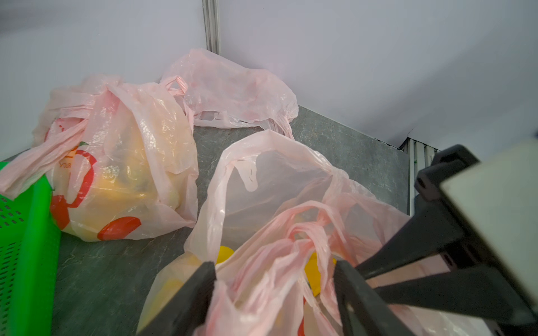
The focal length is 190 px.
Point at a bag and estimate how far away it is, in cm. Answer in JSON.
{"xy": [230, 96], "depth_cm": 54.6}
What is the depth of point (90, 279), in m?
0.25
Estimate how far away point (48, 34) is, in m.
0.35
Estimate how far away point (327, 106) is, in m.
0.63
